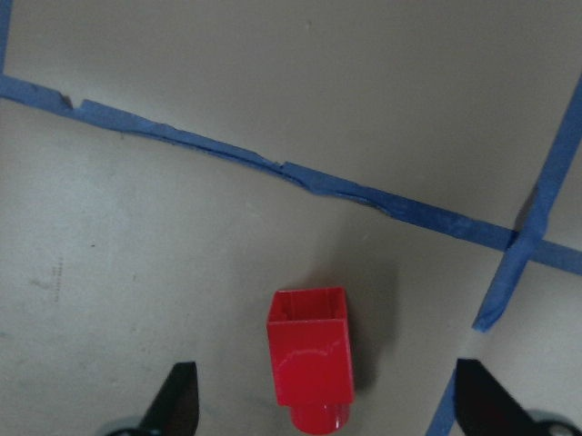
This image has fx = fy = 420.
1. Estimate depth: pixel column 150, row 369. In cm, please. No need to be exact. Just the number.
21
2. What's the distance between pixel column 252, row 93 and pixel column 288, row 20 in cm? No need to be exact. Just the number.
3
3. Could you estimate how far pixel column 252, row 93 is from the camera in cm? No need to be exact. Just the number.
17
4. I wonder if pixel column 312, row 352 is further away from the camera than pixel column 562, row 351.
no
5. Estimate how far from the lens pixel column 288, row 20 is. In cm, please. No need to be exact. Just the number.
17
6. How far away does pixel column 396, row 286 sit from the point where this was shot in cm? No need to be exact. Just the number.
19
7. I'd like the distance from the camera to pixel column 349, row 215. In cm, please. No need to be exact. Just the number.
18
